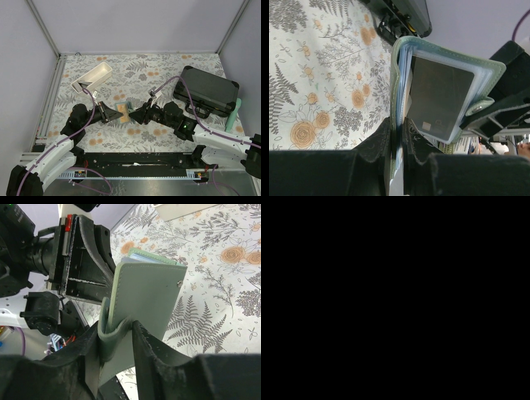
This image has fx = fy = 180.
Sideways, where's the sage-green card holder @ 148,292 compared to the fingertips (cm)? Answer in a sentence.
In the left-right direction, the sage-green card holder @ 148,292 is displaced from the claw by 2.5 centimetres right.

if the hand moves 2.9 centimetres straight ahead, does it still fall short of the sage-green card holder @ 148,292
Yes or no?
No.

